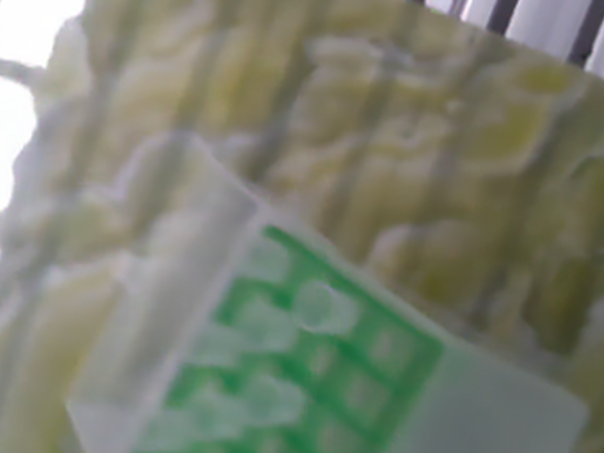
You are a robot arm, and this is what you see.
If I'm looking through this camera, how far away is the point at (x=477, y=154)?
Answer: about 428 millimetres
If I'm looking through this camera, how far away is the point at (x=238, y=116)?
Answer: about 445 millimetres
If I'm looking through this camera, how far away is the point at (x=55, y=42)?
Answer: about 458 millimetres
If I'm looking through this camera, how far away is the point at (x=424, y=131)?
Answer: about 432 millimetres
If I'm looking through this camera, how far away is the point at (x=70, y=303)?
Answer: about 458 millimetres
If I'm looking through this camera, how far away is the point at (x=45, y=210)?
Answer: about 459 millimetres
Along the viewing direction, how far away is the point at (x=38, y=300)?
Answer: about 460 millimetres
For the log: distance between the point at (x=38, y=300) and the point at (x=45, y=210)?
Answer: about 42 millimetres
